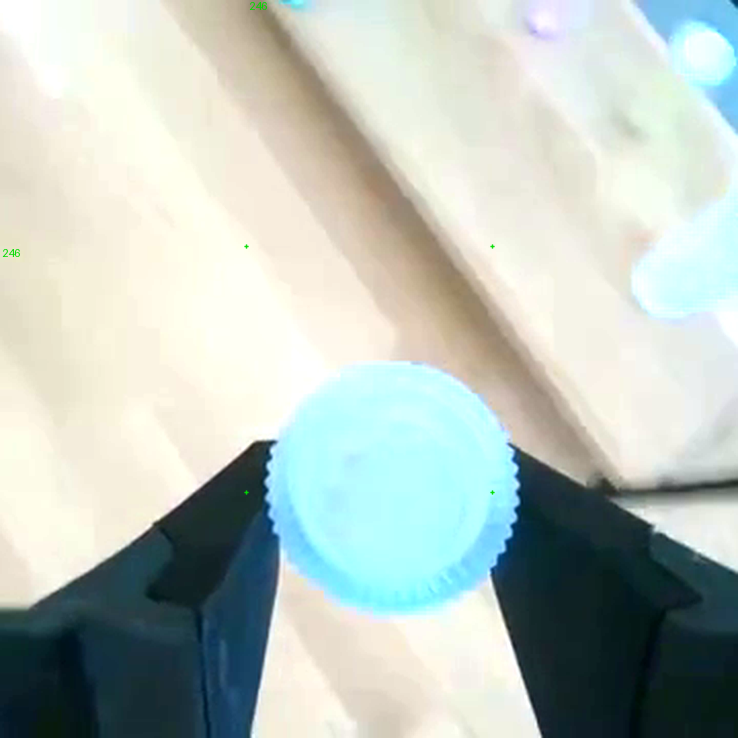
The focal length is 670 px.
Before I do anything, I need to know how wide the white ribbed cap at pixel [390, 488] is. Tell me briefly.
0.032 m
